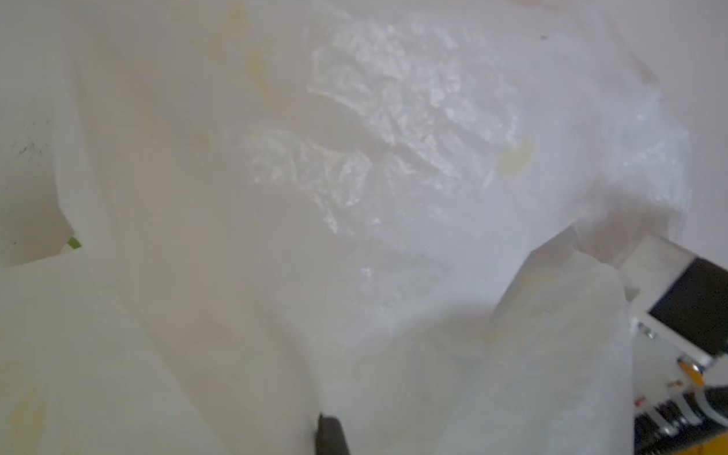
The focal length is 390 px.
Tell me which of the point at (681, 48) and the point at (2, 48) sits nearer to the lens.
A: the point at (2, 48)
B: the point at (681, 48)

A: the point at (2, 48)

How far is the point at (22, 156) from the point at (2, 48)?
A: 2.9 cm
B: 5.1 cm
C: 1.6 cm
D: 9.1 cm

B: 5.1 cm

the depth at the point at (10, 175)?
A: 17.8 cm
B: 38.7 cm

A: 17.8 cm

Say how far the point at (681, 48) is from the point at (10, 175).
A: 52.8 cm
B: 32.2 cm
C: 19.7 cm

A: 52.8 cm

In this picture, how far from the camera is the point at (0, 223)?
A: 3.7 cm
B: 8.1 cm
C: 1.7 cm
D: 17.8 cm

D: 17.8 cm

